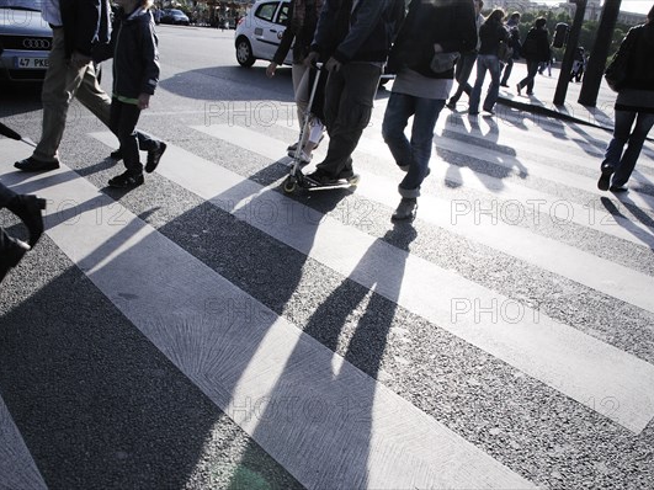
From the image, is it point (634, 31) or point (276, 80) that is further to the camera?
point (276, 80)

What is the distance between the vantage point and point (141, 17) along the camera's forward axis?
172 inches

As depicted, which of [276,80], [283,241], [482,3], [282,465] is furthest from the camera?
[276,80]

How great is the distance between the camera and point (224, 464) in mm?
2067

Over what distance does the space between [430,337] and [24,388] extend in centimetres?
190

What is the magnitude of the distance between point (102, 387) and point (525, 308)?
7.80ft

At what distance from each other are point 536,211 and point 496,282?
1.89m

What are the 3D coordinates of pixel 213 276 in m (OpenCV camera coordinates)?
(-0.67, 0.19, 3.45)

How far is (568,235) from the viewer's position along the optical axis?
189 inches

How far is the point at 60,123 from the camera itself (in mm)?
4954

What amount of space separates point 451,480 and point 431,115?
3015 mm

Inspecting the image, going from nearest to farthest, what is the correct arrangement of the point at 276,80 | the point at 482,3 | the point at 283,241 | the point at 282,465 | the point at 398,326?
1. the point at 282,465
2. the point at 398,326
3. the point at 283,241
4. the point at 482,3
5. the point at 276,80

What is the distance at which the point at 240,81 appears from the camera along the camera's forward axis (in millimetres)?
11627

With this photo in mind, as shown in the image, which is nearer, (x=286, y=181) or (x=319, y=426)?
(x=319, y=426)

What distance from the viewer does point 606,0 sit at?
12.7 meters

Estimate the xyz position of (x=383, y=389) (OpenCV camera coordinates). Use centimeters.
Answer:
(25, 64, 259)

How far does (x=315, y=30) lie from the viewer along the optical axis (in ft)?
16.4

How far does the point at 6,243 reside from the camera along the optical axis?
2833 millimetres

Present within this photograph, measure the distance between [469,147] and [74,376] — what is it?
630 centimetres

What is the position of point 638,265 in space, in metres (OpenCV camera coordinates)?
(2.31, 0.15, 4.34)

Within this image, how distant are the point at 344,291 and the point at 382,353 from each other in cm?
66

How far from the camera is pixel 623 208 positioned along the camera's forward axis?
5.80 meters

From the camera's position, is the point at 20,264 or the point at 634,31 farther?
the point at 634,31
